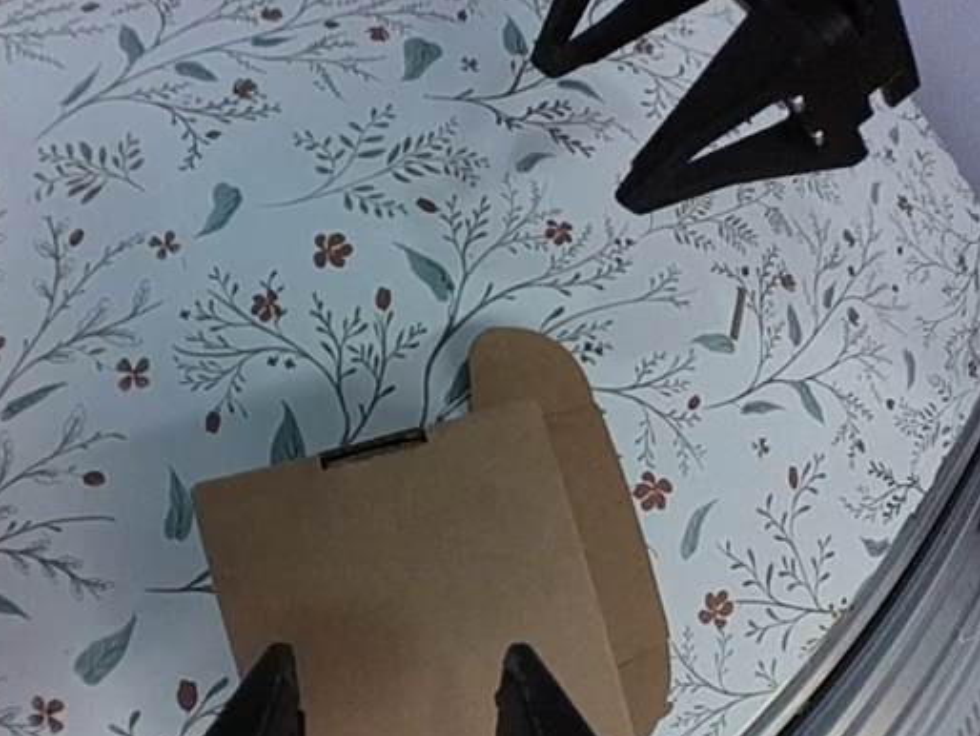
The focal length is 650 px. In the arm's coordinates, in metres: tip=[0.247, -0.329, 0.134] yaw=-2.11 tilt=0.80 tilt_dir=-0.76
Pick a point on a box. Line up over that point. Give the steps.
Box: pixel (397, 559)
Where the gripper would land: (341, 631)
Offset right in the image ≈ 0.014 m
Offset up in the image ≈ 0.020 m
Image right, in the arm's axes = (cos(yaw), sin(yaw)) = (cos(-2.11), sin(-2.11)) = (-0.513, -0.858)
Image up, in the arm's axes = (-sin(yaw), cos(yaw)) = (0.858, -0.513)
Move = offset right × image right + offset up × image up = 0.014 × (-0.513, -0.858) + 0.020 × (0.858, -0.513) = (0.010, -0.022) m
New position = tip + move = (0.247, -0.329) + (0.010, -0.022) = (0.257, -0.351) m
Length of the move = √(0.010² + (-0.022)²) = 0.024 m
Lined up before moving (within 0.02 m)? 0.024 ≥ 0.02, so no
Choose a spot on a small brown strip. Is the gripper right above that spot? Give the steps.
Small brown strip: pixel (740, 294)
Where the gripper would land: (341, 631)
Offset right in the image ≈ 0.208 m
Offset up in the image ≈ 0.143 m
Image right, in the arm's axes = (cos(yaw), sin(yaw)) = (cos(-2.11), sin(-2.11)) = (-0.513, -0.858)
Image up, in the arm's axes = (-sin(yaw), cos(yaw)) = (0.858, -0.513)
Move = offset right × image right + offset up × image up = 0.208 × (-0.513, -0.858) + 0.143 × (0.858, -0.513) = (0.016, -0.252) m
New position = tip + move = (0.247, -0.329) + (0.016, -0.252) = (0.263, -0.581) m
Length of the move = √(0.016² + (-0.252)²) = 0.253 m
Lined up (within 0.02 m)? 0.253 ≥ 0.02, so no
